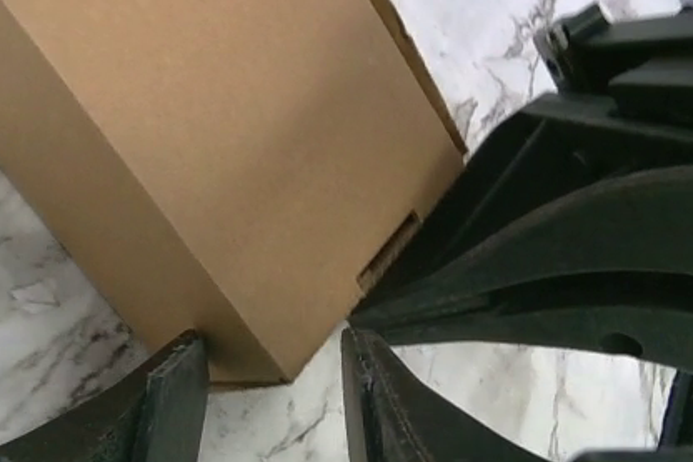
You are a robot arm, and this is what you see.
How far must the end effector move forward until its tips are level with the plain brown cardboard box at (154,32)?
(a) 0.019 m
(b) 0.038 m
(b)
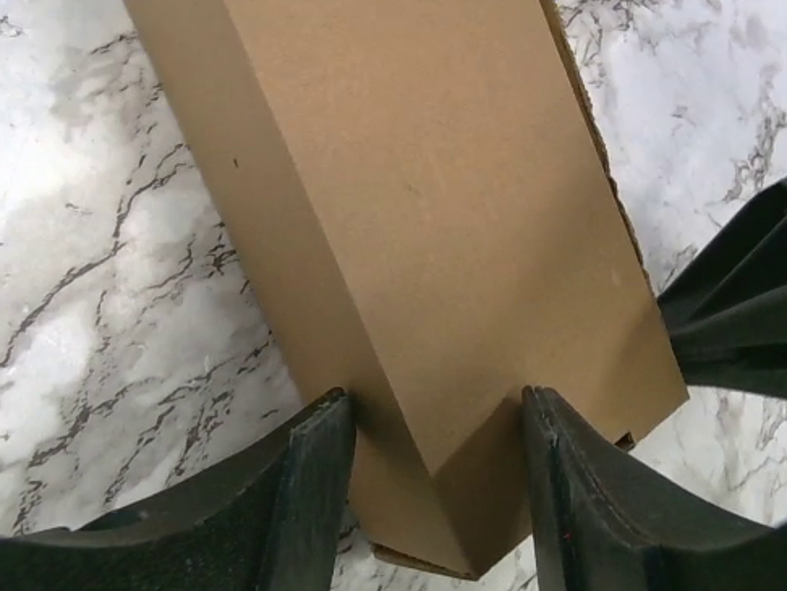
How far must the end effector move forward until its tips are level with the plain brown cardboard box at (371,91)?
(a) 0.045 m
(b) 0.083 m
(a)
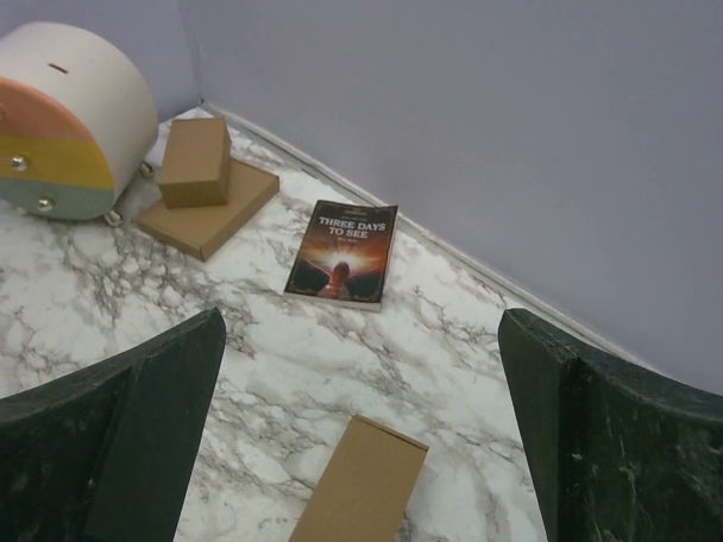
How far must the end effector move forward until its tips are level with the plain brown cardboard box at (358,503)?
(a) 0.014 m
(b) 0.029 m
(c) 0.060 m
(b)
